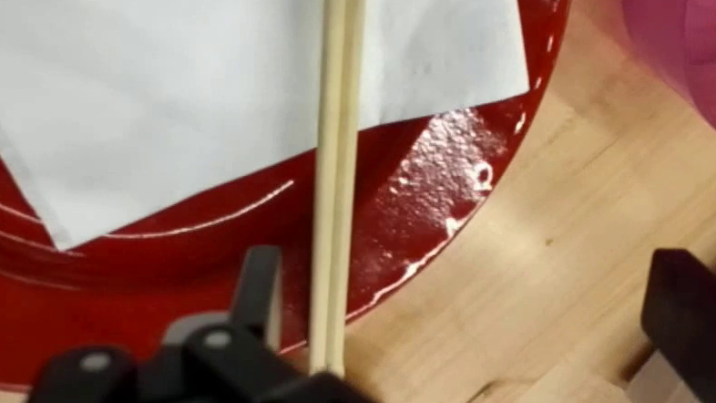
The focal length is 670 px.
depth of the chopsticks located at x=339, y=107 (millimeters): 208
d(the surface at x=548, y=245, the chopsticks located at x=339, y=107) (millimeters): 131
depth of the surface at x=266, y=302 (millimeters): 128
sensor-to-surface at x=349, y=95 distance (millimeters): 207
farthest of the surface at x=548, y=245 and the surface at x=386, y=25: surface at x=548, y=245
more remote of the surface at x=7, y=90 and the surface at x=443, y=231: surface at x=443, y=231
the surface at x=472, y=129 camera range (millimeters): 223
